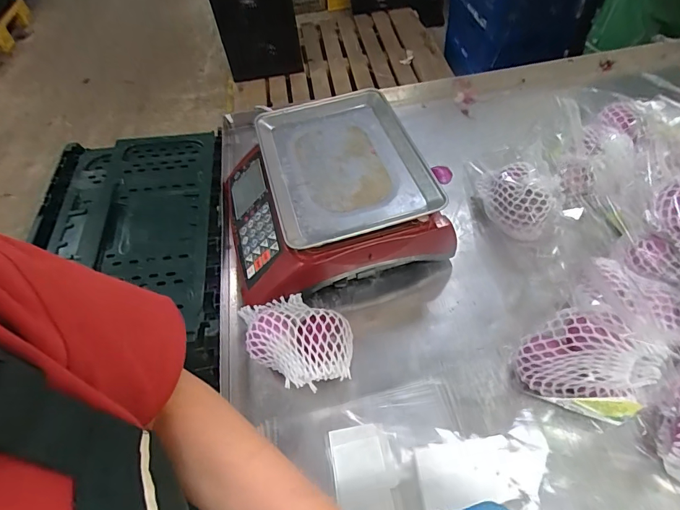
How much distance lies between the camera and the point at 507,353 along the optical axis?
589 millimetres

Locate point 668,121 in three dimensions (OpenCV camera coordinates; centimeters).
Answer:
(45.0, -18.4, 56.6)

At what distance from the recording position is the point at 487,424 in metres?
0.536

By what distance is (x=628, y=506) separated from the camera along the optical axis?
18.80 inches

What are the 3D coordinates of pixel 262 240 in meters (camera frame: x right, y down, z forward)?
(-0.126, -0.023, 0.683)

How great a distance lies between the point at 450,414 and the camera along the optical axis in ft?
1.799

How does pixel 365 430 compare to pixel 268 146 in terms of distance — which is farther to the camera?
pixel 268 146

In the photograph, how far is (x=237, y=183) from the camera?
2.658ft

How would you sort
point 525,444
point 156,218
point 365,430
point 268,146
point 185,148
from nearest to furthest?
point 525,444 < point 365,430 < point 268,146 < point 156,218 < point 185,148

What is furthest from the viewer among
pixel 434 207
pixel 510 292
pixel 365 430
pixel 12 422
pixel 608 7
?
pixel 608 7

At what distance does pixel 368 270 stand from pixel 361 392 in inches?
7.01

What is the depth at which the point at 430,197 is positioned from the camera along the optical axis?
1.997ft

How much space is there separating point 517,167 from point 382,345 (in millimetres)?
374

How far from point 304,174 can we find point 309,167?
2.3cm

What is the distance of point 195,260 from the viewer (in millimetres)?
841

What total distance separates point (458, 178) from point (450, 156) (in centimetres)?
17.6

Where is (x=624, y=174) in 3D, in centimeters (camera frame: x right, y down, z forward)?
(46.1, -13.1, 67.0)

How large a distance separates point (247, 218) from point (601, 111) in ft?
2.243

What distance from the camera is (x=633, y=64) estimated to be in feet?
3.289

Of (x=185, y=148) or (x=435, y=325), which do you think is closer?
(x=435, y=325)

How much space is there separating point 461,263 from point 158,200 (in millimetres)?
695

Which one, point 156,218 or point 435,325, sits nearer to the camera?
point 435,325

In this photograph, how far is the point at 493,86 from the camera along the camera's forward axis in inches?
39.81
